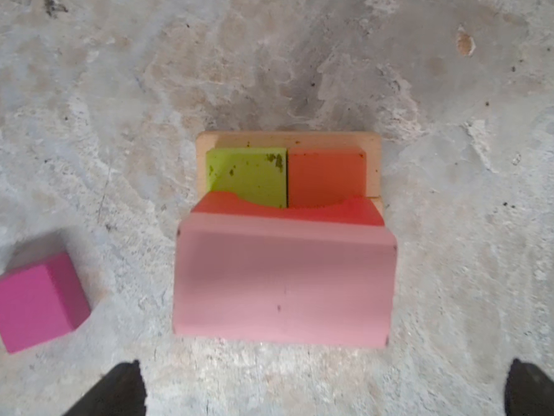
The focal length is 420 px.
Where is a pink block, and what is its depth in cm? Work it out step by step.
Position in the image: (39, 308)
Edges: (23, 267), (51, 339)
Size in pixels = √((51 − 23)² + (339 − 267)²) = 77 px
True size ≈ 3.0 cm
Depth = focal length × true size / size in pixels = 420 × 3.0 / 77 = 16.4 cm
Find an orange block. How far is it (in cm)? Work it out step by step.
Position in the image: (325, 180)
Edges: (287, 178), (366, 178)
Size in pixels = 366 − 287 = 79 px
True size ≈ 2.9 cm
Depth = focal length × true size / size in pixels = 420 × 2.9 / 79 = 15.4 cm
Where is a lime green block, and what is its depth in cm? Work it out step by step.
Position in the image: (246, 173)
Edges: (207, 177), (286, 177)
Size in pixels = 286 − 207 = 79 px
True size ≈ 2.9 cm
Depth = focal length × true size / size in pixels = 420 × 2.9 / 79 = 15.4 cm
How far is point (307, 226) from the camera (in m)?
0.12
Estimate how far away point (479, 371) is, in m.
0.20
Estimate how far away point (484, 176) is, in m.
0.19
